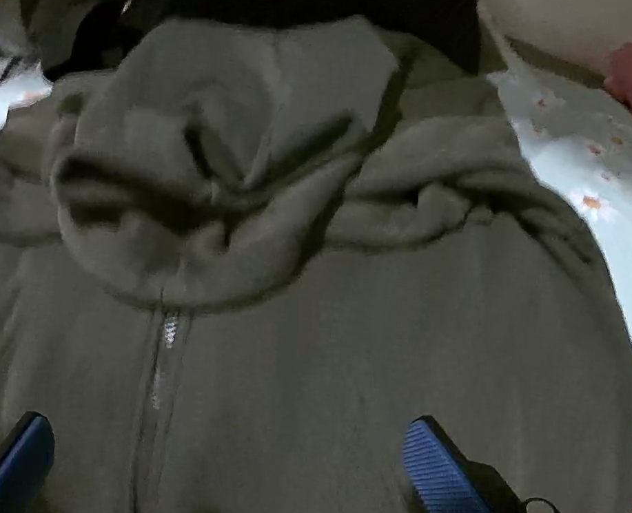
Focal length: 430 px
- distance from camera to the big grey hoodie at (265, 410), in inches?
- 7.5 inches.
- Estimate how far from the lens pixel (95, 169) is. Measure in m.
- 0.204 meters.
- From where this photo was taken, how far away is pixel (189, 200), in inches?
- 8.9 inches.
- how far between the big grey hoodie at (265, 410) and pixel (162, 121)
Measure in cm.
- 16.5 centimeters.
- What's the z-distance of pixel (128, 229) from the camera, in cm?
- 22.6 centimeters.
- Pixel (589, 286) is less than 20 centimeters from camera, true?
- No.
